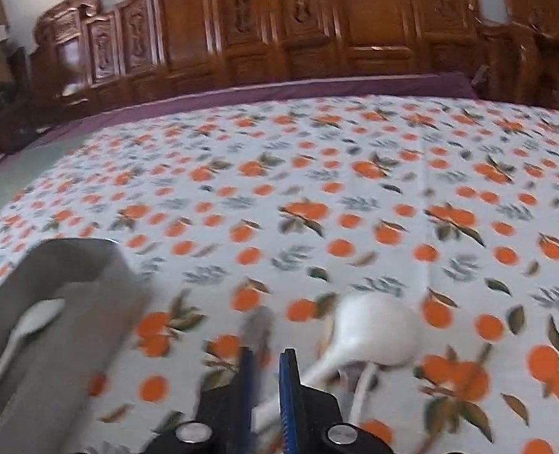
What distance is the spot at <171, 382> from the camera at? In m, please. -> 0.220 m
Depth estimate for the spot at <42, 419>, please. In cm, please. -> 17.3 cm
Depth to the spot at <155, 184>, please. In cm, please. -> 47.0 cm
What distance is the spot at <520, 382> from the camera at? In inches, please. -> 6.8 in
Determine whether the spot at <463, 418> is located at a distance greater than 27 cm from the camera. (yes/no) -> no
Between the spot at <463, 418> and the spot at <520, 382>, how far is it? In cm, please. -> 4.6 cm
